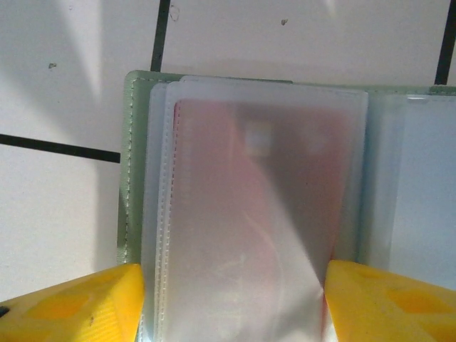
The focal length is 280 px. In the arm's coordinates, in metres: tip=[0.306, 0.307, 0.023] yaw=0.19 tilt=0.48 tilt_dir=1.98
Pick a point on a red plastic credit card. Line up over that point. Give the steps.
Red plastic credit card: at (249, 214)
Going straight down, the gripper lands at: (234, 277)
Error right in the image: about 0.006 m
Error up in the image: about 0.021 m
Image right, in the arm's axes = (cos(yaw), sin(yaw)) = (cos(0.19), sin(0.19)) = (0.982, 0.189)
Image up, in the arm's axes = (-sin(yaw), cos(yaw)) = (-0.189, 0.982)
Move = error right * image right + error up * image up = 0.006 * (0.982, 0.189) + 0.021 * (-0.189, 0.982) = (0.002, 0.022) m
Target = tip + move = (0.306, 0.307) + (0.002, 0.022) = (0.308, 0.329) m
Distance to move = sqrt(0.002^2 + 0.022^2) = 0.022 m
Lined up to begin with (within 0.02 m)? 0.022 >= 0.02, so no
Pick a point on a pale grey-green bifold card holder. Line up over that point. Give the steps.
Pale grey-green bifold card holder: at (131, 179)
Going straight down, the gripper lands at: (234, 277)
Error right in the image: about -0.034 m
Error up in the image: about 0.033 m
Image right, in the arm's axes = (cos(yaw), sin(yaw)) = (cos(0.19), sin(0.19)) = (0.982, 0.189)
Image up, in the arm's axes = (-sin(yaw), cos(yaw)) = (-0.189, 0.982)
Move = error right * image right + error up * image up = -0.034 * (0.982, 0.189) + 0.033 * (-0.189, 0.982) = (-0.040, 0.026) m
Target = tip + move = (0.306, 0.307) + (-0.040, 0.026) = (0.266, 0.333) m
Distance to move = sqrt((-0.040)^2 + 0.026^2) = 0.048 m
Lined up to begin with (within 0.02 m)? 0.048 >= 0.02, so no
